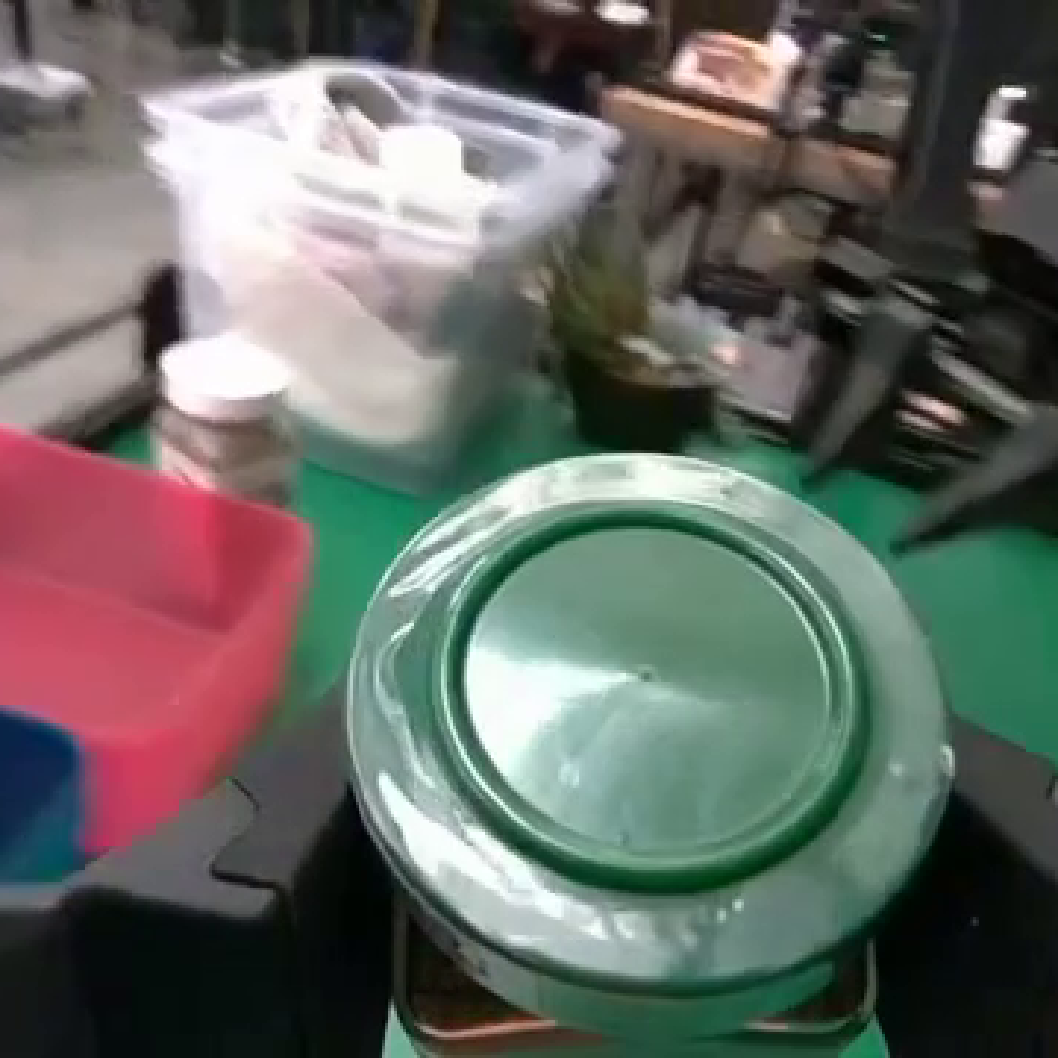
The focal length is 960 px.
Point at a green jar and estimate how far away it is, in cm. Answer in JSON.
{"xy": [648, 709], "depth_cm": 7.0}
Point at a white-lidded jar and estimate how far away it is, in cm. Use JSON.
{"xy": [224, 430], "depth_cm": 35.8}
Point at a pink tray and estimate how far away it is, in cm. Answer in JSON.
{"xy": [69, 586], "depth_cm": 40.2}
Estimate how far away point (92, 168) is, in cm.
337.7
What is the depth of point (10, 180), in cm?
315.1
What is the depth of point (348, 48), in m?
3.904
